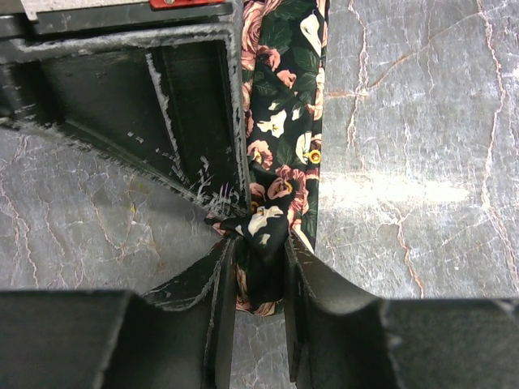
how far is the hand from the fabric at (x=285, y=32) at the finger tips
10.2 cm
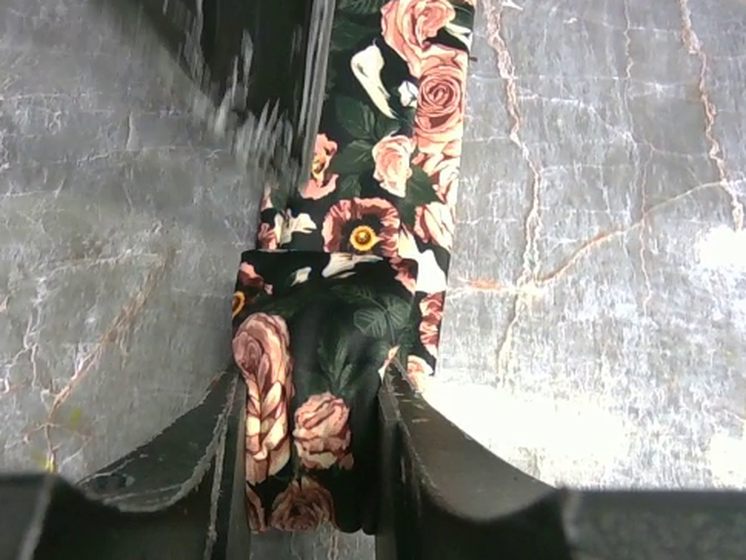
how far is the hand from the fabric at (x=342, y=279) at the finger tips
2.8 cm
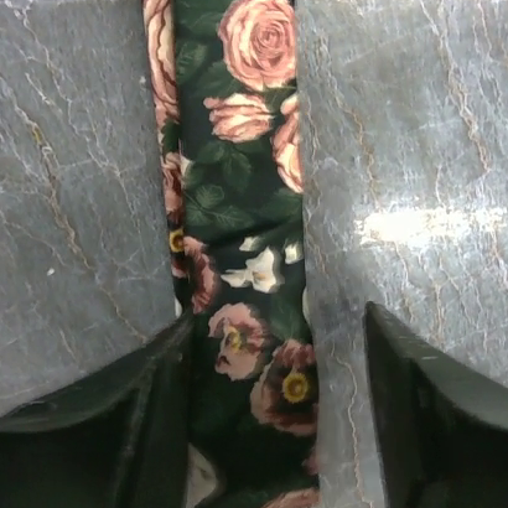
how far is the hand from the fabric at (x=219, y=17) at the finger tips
8.4 cm
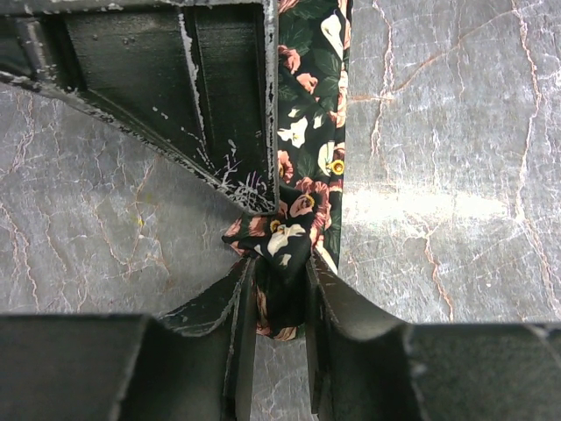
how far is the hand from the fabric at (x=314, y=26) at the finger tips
10.4 cm
